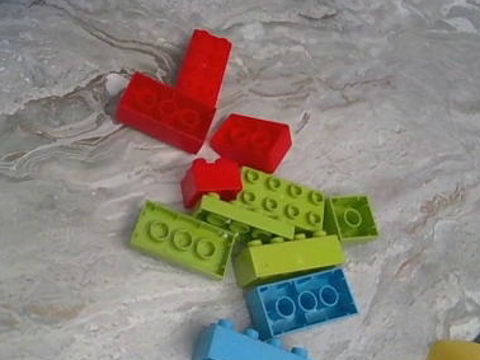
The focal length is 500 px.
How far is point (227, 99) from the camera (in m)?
0.387
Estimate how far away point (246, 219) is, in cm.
31.5
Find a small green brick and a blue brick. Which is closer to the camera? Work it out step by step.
Small green brick: at (174, 237), depth ≈ 31.9 cm
Blue brick: at (241, 355), depth ≈ 27.9 cm
Depths: 27.9 < 31.9
Closer to the camera: blue brick
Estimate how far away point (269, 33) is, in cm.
42.6
